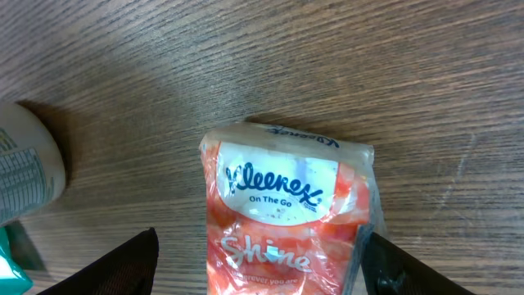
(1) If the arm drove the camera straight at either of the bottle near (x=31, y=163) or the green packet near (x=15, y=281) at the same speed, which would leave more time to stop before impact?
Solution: the green packet
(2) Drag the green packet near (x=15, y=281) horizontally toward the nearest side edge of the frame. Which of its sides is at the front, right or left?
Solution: left
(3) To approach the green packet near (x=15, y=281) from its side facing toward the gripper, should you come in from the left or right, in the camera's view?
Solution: right
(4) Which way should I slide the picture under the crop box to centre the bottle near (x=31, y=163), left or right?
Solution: right
